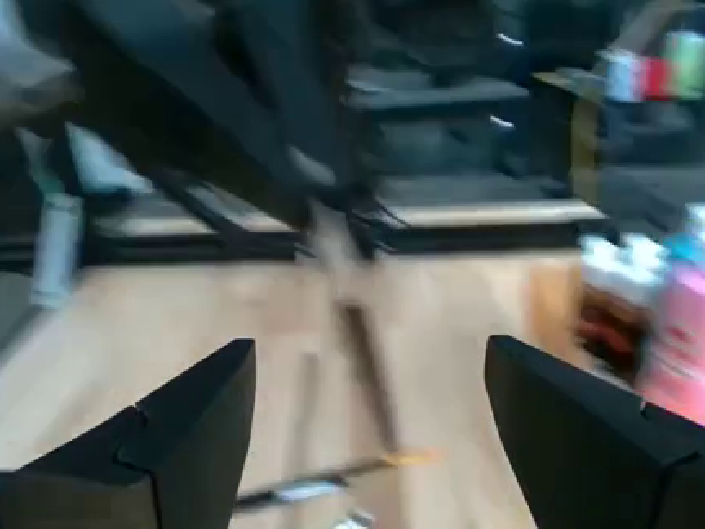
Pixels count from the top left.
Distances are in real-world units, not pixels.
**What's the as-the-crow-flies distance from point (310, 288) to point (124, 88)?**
52.3 centimetres.

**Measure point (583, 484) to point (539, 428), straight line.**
1.2 centimetres.

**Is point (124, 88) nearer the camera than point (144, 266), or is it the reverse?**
Point (124, 88).

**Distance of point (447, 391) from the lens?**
46.8 centimetres.

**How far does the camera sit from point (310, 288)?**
64.1 centimetres.

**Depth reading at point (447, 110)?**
111.0 centimetres.

